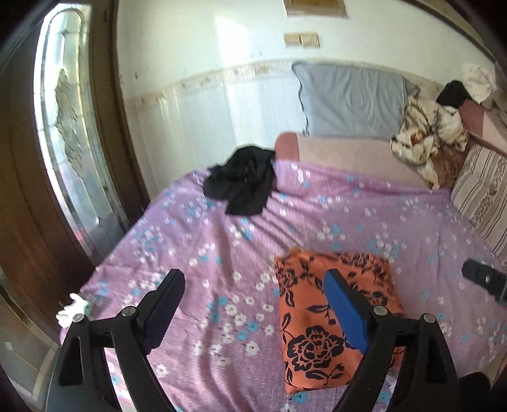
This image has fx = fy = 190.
| the black garment_width | 26.6 cm |
| 3D distance between the black garment at x=244, y=182 and the grey pillow at x=352, y=98 | 61.1 cm |
| range to the grey pillow | 65.2 cm |
| camera depth of the black garment | 67.4 cm |
